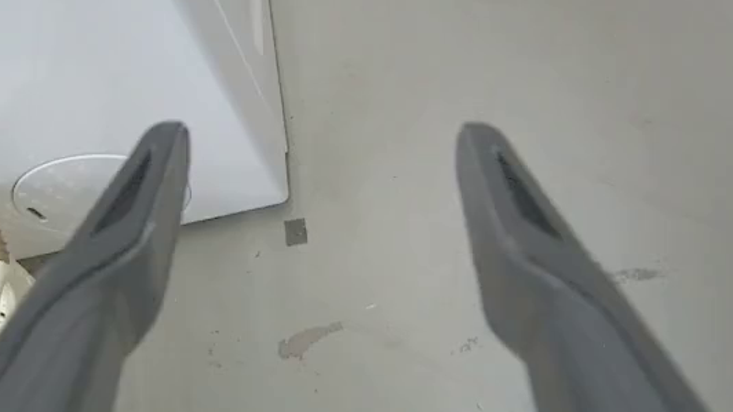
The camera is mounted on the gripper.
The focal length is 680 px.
<question>Which of the spot at pixel (157, 3) and the spot at pixel (657, 31) is at the front, depth-wise?</question>
<answer>The spot at pixel (157, 3)</answer>
<question>In this picture, how far from the camera is the spot at pixel (518, 48)? Give it in m. A rough figure will do.</question>
<answer>0.56 m</answer>
<question>What distance is the spot at pixel (371, 336) from the camera at? Give it in m. A rough figure will do.</question>
<answer>0.47 m</answer>
